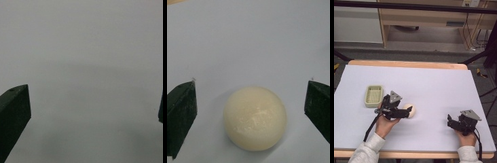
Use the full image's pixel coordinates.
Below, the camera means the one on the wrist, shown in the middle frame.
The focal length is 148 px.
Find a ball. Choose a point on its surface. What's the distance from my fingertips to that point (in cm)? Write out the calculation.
Where the fingertips would meet: at (248, 91), depth ≈ 11.4 cm
Ball: at (255, 117), depth ≈ 14.3 cm
Ahead = object depth - fingertip depth = 14.3 - 11.4 = 2.9 cm
Right of the fingertips ≈ 0.9 cm
Down from the fingertips ≈ 2.8 cm
Total distance = √(ahead² + right² + down²) = √(2.9² + 0.9² + 2.8²) = 4.1 cm
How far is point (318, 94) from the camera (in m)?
0.086
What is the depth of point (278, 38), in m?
0.272
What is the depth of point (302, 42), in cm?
27.0
